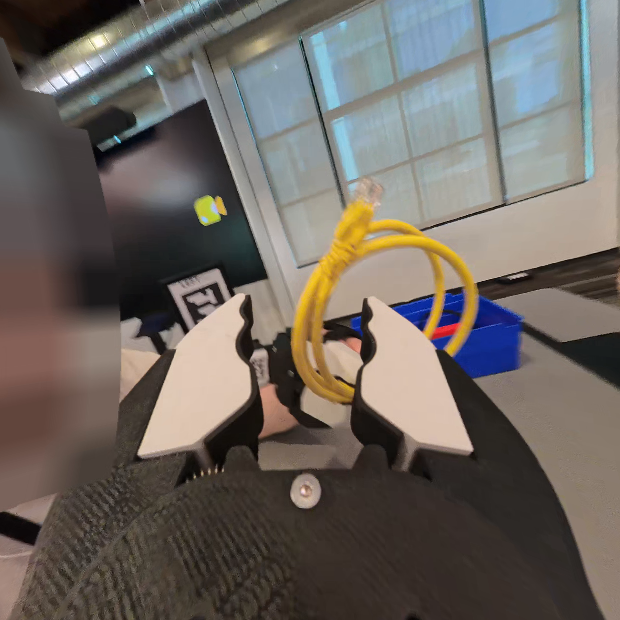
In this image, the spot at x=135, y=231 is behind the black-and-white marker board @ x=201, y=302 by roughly 0.6 m.
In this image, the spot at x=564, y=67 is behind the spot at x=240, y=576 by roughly 2.2 m.
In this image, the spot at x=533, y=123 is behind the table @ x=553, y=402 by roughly 2.0 m.
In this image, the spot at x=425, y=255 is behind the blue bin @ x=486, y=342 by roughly 2.3 m.
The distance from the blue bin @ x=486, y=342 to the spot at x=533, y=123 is 3.2 m.
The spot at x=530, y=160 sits 2.5 m from the camera.
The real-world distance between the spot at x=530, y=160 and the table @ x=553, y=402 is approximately 3.2 m.
